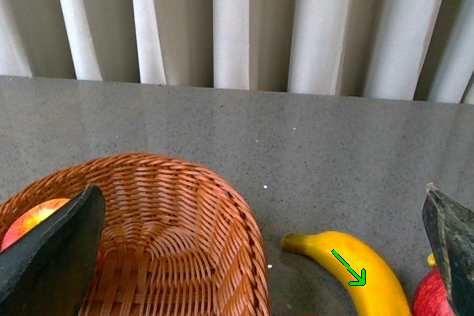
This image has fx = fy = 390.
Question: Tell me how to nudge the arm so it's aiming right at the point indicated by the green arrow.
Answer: right by 109 mm, then down by 218 mm

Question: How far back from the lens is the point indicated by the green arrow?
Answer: 330 mm

